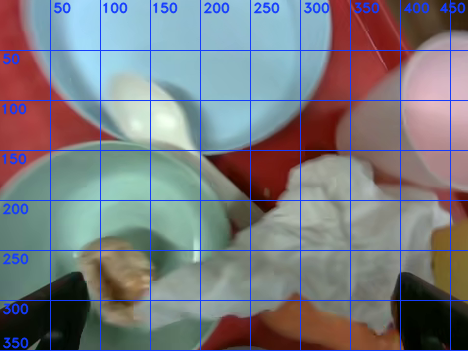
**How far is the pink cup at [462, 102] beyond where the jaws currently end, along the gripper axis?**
~4 in

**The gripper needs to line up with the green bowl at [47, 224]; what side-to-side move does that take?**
Left: 4 in

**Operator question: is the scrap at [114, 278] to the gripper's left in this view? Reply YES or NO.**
YES

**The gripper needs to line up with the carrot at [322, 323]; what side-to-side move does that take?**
Right: 2 in

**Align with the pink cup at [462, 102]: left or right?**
Right

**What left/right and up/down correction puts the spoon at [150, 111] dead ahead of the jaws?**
Left: 2 in, then up: 1 in

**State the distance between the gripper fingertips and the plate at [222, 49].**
~7 in

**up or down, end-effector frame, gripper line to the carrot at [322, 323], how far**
Down: 3 in

